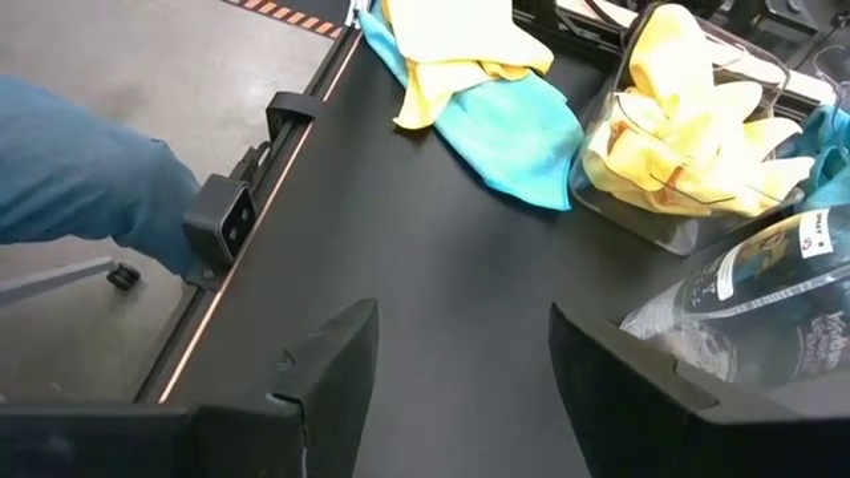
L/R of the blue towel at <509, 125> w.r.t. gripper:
right
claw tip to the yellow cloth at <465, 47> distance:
41.5 cm
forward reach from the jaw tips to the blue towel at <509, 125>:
36.8 cm
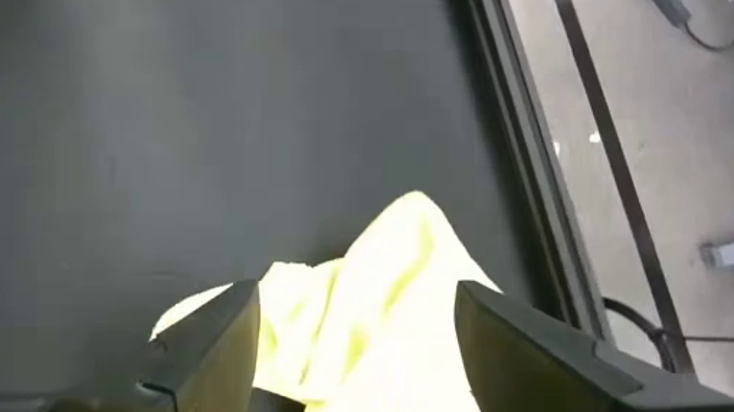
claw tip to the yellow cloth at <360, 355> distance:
7.7 cm
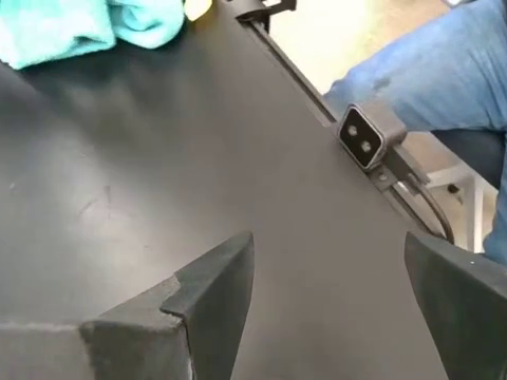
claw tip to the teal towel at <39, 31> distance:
34.0 cm
